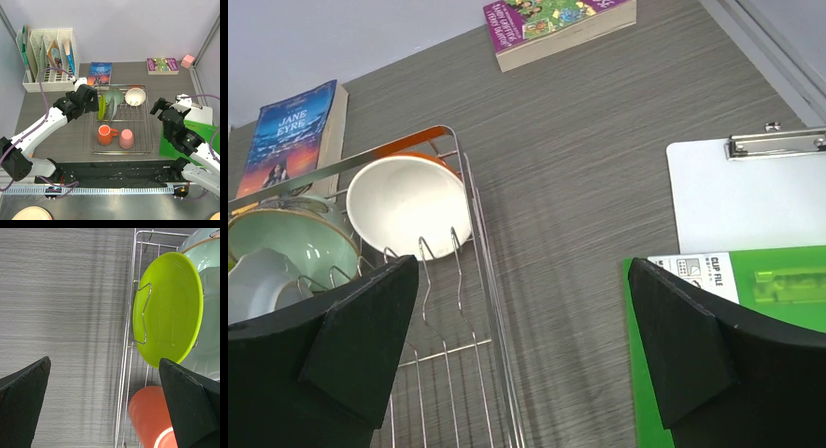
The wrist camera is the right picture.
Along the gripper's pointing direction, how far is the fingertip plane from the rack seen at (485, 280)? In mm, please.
Still 62 mm.

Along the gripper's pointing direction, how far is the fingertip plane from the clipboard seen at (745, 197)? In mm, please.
Still 169 mm.

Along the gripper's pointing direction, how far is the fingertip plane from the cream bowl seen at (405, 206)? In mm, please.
Still 155 mm.

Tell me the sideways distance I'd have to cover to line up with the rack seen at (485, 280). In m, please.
0.030 m to the left or so.

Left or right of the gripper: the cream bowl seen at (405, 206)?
For the cream bowl seen at (405, 206), it's left.

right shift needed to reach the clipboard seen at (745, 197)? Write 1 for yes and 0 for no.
1

